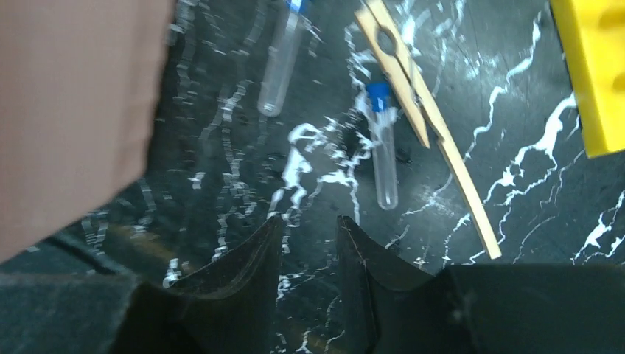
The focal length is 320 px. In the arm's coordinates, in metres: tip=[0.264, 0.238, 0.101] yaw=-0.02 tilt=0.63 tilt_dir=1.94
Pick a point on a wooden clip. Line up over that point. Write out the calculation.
Wooden clip: at (374, 20)
Where the gripper would land: (332, 171)
Gap right in the image ~ 0.026 m
Gap up in the image ~ 0.096 m
Image right, in the arm's axes = (cos(yaw), sin(yaw)) = (cos(-0.02), sin(-0.02)) = (1.000, -0.020)
Image up, in the arm's axes = (-sin(yaw), cos(yaw)) = (0.020, 1.000)
Move = gap right * image right + gap up * image up = 0.026 * (1.000, -0.020) + 0.096 * (0.020, 1.000) = (0.028, 0.095) m
Target = tip + move = (0.264, 0.238) + (0.028, 0.095) = (0.292, 0.333) m
Length of the move = sqrt(0.028**2 + 0.095**2) = 0.099 m
Lined up already (within 0.02 m)? 0.099 >= 0.02, so no
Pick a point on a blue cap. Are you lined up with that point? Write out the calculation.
Blue cap: at (378, 88)
Where the gripper would land: (332, 171)
Gap right in the image ~ 0.030 m
Gap up in the image ~ 0.058 m
Image right, in the arm's axes = (cos(yaw), sin(yaw)) = (cos(-0.02), sin(-0.02)) = (1.000, -0.020)
Image up, in the arm's axes = (-sin(yaw), cos(yaw)) = (0.020, 1.000)
Move = gap right * image right + gap up * image up = 0.030 * (1.000, -0.020) + 0.058 * (0.020, 1.000) = (0.031, 0.057) m
Target = tip + move = (0.264, 0.238) + (0.031, 0.057) = (0.295, 0.295) m
Length of the move = sqrt(0.031**2 + 0.057**2) = 0.065 m
Lined up (within 0.02 m)? 0.065 >= 0.02, so no
